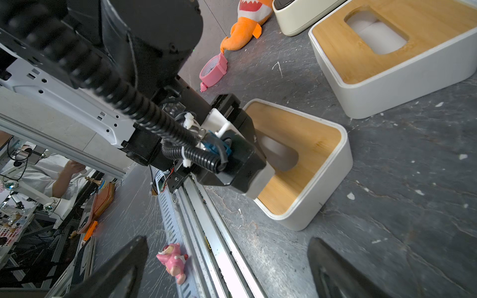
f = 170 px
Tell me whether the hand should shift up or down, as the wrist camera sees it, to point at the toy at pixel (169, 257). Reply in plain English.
In this camera frame, the fingers aim at the toy at pixel (169, 257) once they move down.
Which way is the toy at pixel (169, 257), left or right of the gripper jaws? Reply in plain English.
To line up with the toy at pixel (169, 257), the gripper must shift left.
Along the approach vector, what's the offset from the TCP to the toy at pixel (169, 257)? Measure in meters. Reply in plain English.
Only counting the approach direction, the toy at pixel (169, 257) is forward of the fingertip plane by 0.112m.
